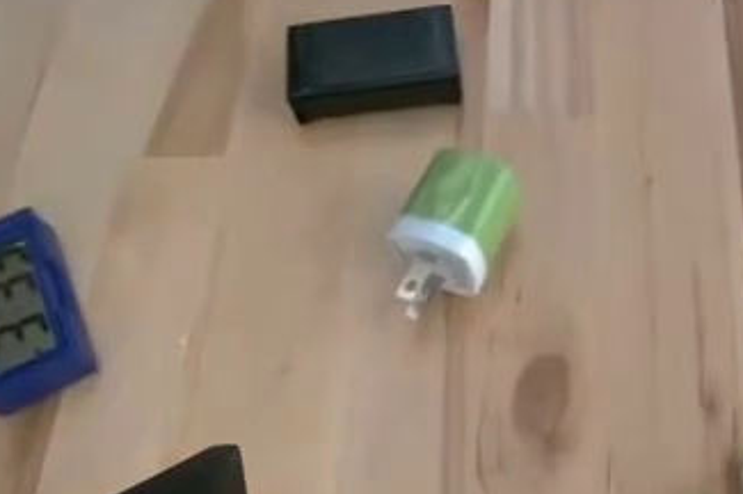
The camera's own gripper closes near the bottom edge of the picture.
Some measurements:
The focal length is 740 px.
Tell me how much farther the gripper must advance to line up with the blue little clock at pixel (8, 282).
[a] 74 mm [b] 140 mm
b

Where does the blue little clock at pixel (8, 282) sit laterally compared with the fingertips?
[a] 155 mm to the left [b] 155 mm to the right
a

